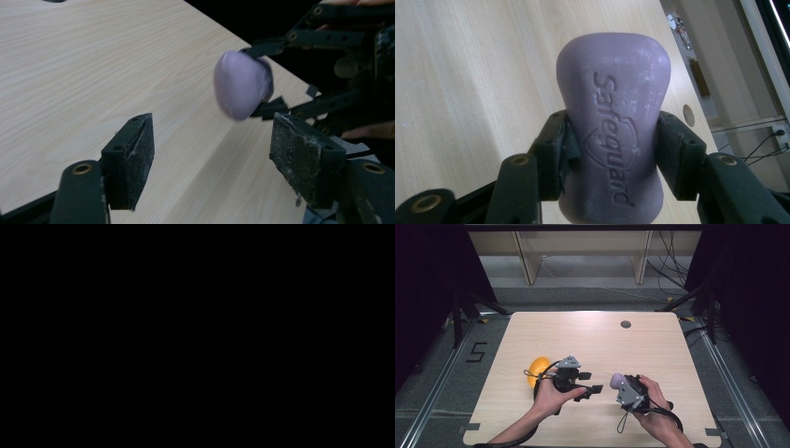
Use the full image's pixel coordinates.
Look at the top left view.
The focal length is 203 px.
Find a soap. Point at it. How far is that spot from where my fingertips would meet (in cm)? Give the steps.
Where the fingertips would meet: pixel (215, 125), depth ≈ 11.4 cm
Soap: pixel (241, 86), depth ≈ 14.8 cm
Ahead = object depth − fingertip depth = 14.8 − 11.4 = 3.4 cm
Right of the fingertips ≈ 2.3 cm
Down from the fingertips ≈ -2.6 cm
Total distance = √(ahead² + right² + down²) = √(3.4² + 2.3² + (-2.6)²) = 4.9 cm
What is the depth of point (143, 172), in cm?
8.6
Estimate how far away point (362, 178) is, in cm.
5.8
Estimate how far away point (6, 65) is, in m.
0.243
